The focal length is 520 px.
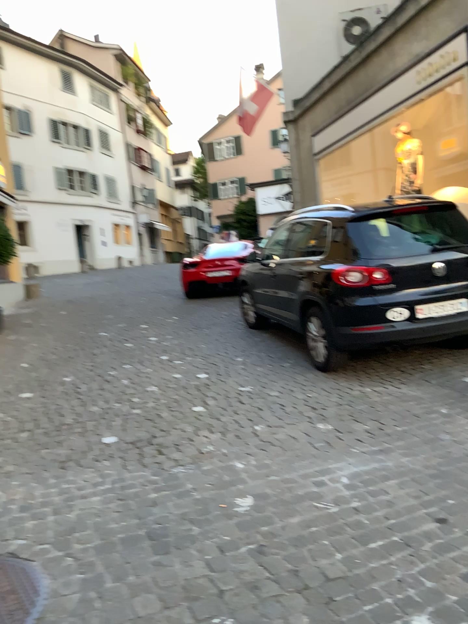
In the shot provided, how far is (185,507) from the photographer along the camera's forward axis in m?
2.68

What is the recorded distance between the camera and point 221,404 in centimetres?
441

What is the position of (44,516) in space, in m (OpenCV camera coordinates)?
(-0.97, 1.08, 2.65)

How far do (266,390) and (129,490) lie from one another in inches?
81.1

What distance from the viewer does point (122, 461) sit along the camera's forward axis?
3309mm

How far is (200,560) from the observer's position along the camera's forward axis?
87.4 inches

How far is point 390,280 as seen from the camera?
15.3ft

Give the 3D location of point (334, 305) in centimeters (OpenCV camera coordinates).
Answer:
(94, 0, 482)

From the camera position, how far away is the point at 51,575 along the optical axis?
7.15ft

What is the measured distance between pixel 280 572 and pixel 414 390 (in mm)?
2683

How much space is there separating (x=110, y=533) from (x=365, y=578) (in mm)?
1176

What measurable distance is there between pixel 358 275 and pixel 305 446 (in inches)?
75.3

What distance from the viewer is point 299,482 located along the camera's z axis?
2.91m

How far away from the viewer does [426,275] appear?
472cm

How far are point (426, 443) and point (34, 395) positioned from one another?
139 inches

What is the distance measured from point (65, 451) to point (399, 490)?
2.16 metres

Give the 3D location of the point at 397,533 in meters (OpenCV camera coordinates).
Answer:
(0.75, 1.04, 2.37)

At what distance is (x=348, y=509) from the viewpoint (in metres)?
2.59
